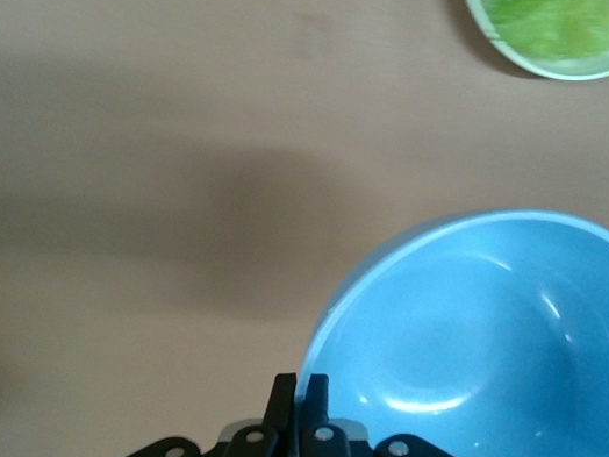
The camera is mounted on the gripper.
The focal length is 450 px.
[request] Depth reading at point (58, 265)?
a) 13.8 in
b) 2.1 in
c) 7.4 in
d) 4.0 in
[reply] a
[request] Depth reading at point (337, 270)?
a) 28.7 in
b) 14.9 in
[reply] b
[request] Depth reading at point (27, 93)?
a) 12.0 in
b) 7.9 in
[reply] a
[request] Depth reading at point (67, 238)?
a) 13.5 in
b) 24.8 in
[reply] a
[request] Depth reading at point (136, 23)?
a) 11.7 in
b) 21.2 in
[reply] a
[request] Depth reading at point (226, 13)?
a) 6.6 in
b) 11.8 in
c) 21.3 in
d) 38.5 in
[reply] b
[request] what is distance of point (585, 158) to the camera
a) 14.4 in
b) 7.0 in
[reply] a
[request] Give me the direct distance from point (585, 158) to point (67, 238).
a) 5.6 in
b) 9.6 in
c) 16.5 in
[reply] c
